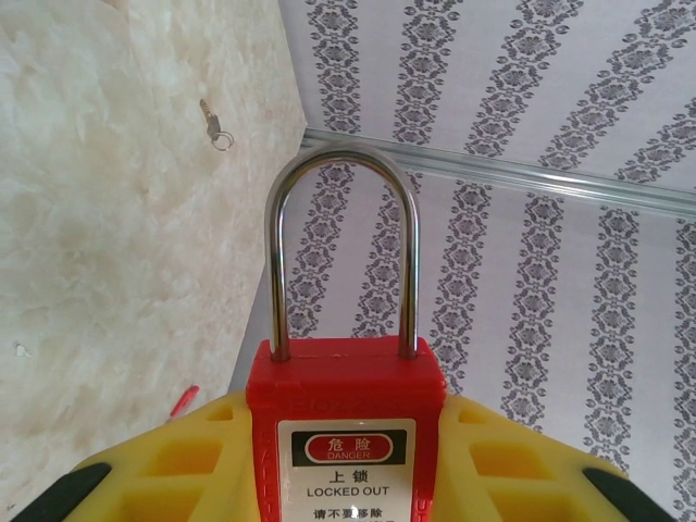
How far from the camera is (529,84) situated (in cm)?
62.1

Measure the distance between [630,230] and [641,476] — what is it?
0.417 metres

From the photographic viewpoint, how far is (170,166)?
394mm

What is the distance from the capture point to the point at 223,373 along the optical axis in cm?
64.7

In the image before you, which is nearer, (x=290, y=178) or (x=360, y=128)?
(x=290, y=178)

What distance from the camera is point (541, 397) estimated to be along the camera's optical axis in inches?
27.90

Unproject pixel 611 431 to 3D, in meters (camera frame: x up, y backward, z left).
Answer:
(-0.270, -0.686, -0.439)

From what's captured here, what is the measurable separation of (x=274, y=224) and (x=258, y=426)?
0.039 meters

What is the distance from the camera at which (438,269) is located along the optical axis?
30.94 inches

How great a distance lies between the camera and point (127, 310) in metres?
0.373

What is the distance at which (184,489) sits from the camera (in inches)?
2.31

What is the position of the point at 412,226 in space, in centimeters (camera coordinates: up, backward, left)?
(0.8, -8.7, -1.5)

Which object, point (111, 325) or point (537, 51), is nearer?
point (111, 325)

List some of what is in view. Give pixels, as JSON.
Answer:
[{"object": "ring", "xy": [218, 126]}]

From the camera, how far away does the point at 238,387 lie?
2.420ft

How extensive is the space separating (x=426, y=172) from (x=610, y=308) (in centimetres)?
41.0

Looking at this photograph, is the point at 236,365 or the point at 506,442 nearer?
the point at 506,442

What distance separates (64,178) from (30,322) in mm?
95
